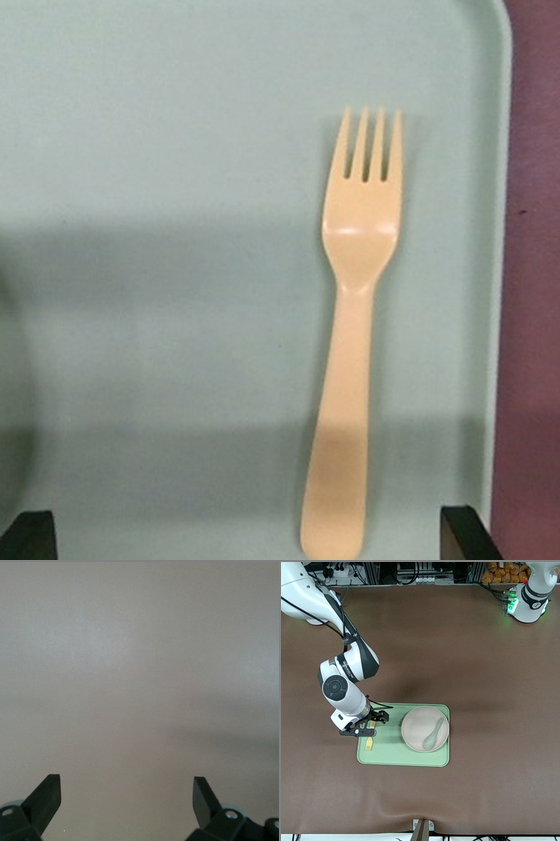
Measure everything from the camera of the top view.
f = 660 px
From this vantage point, how far off is the fork @ 351,339? Tell me briefly.
Answer:
From the viewpoint of this photo, the fork @ 351,339 is 22.0 cm away.
Is the fork @ 351,339 located on the left relative to the gripper in this image?
Answer:
No.
Tell me whether the hand should shift up or down, as the wrist camera sees it, to point at the fork @ 351,339. Tell me briefly.
Answer:
Going by the hand-eye camera, the hand must shift toward the fork @ 351,339 up.
